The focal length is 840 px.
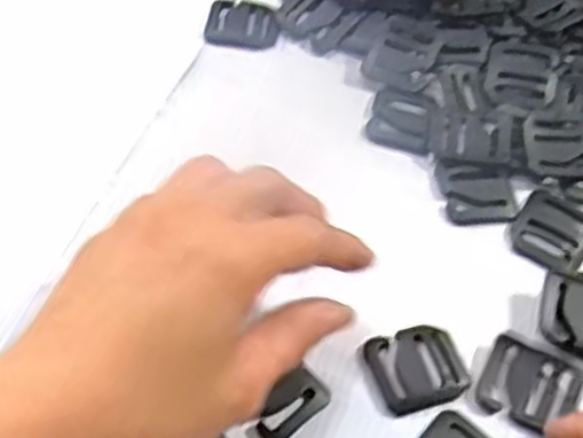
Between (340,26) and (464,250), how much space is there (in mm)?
131

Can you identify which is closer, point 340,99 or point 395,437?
point 395,437

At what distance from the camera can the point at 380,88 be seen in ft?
1.301

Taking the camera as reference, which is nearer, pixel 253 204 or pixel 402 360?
pixel 253 204

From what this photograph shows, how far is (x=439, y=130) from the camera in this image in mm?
383

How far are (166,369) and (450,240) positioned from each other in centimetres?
16.7

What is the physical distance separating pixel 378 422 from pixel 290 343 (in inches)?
2.30

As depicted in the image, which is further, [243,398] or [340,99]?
[340,99]

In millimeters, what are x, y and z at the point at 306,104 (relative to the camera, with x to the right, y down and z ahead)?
(7, -52, 389)

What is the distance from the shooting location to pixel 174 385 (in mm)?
224

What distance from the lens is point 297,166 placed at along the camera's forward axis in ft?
1.199

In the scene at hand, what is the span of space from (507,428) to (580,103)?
0.162m

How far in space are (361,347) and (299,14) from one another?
0.588 feet

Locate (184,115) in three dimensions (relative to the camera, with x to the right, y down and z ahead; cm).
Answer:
(-4.8, -4.6, 37.6)

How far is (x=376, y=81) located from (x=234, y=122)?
7.1 cm

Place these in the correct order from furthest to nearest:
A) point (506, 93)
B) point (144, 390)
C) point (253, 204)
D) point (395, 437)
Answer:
1. point (506, 93)
2. point (395, 437)
3. point (253, 204)
4. point (144, 390)

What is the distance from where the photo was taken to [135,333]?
22.2cm

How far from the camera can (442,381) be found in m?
0.313

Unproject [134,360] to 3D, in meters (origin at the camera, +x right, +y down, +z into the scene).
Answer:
(-0.041, 0.037, 0.220)

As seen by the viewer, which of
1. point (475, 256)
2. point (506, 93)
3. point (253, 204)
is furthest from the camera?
point (506, 93)

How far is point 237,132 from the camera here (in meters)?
0.374

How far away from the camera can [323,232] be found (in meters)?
0.270

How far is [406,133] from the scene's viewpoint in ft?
1.250
